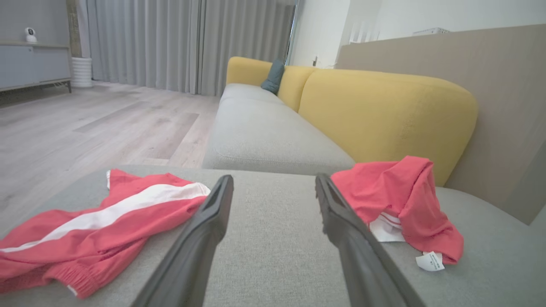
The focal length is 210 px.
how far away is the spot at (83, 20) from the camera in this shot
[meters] 2.774
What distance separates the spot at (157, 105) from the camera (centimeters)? 236.6
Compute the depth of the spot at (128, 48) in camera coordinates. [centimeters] 308.1
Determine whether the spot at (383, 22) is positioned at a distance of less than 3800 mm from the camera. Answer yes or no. yes
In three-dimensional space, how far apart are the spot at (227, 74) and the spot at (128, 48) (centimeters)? 173.7
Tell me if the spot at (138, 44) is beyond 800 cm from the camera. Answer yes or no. no
